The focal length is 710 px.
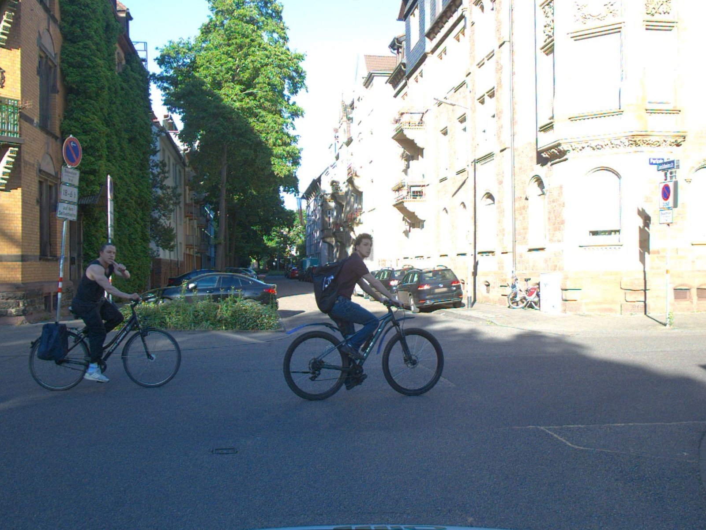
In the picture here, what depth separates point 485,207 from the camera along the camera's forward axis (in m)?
27.7

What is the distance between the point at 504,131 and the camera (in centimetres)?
2499

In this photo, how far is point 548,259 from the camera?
2213 centimetres

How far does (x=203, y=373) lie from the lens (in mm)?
10003

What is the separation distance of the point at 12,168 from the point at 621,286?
53.1 feet

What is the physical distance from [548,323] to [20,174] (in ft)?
45.9

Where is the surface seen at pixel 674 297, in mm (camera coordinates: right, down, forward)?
(8801, 861, 19534)

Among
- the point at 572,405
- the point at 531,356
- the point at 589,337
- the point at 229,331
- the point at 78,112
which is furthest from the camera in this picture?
the point at 78,112

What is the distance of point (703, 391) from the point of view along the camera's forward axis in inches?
333

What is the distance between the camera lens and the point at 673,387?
8.70m

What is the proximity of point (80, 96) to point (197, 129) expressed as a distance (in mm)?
15336

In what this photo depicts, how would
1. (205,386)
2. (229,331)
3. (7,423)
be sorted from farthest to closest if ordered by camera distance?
(229,331)
(205,386)
(7,423)

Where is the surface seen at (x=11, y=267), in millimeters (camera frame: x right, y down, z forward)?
(-8585, 60, 17926)

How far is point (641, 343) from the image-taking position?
12.8m

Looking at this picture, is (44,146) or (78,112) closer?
(44,146)

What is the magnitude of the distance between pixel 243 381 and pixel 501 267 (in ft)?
58.1

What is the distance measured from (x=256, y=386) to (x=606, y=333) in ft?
30.1

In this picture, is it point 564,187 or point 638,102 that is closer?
point 638,102

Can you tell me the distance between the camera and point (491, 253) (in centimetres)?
2654

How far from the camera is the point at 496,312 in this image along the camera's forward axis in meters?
21.7

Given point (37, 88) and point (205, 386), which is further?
point (37, 88)

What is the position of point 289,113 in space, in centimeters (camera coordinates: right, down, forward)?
(-350, -797, 3920)

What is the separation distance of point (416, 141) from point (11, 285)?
22696 mm
